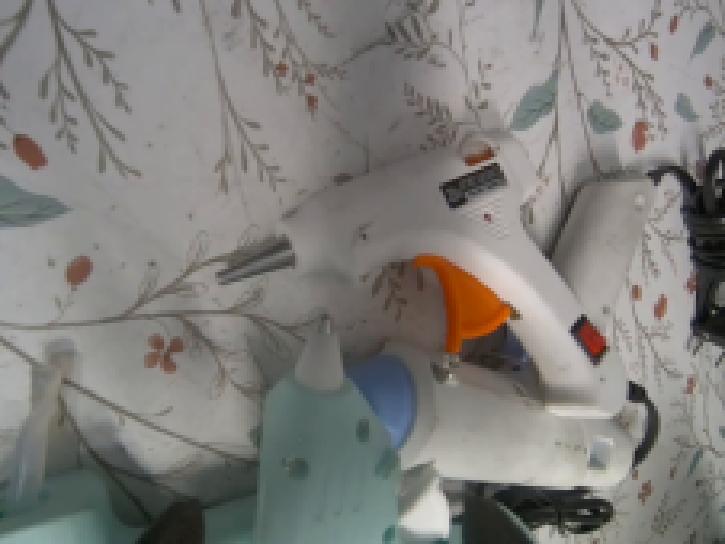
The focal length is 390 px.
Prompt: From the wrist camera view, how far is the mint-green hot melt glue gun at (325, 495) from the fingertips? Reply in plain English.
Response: Straight-line range from the fingertips to the mint-green hot melt glue gun at (325, 495): 0.6 centimeters.

